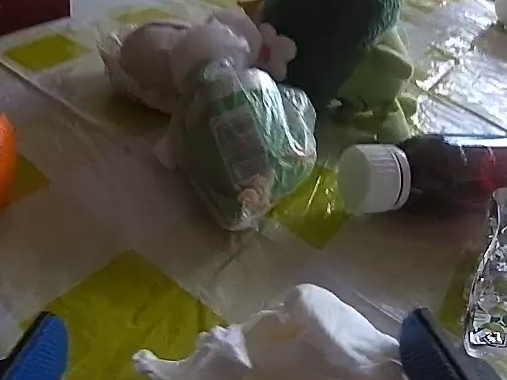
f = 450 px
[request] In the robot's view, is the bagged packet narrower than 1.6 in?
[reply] No
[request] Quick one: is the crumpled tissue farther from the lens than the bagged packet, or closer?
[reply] closer
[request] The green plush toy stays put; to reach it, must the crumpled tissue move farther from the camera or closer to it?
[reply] farther
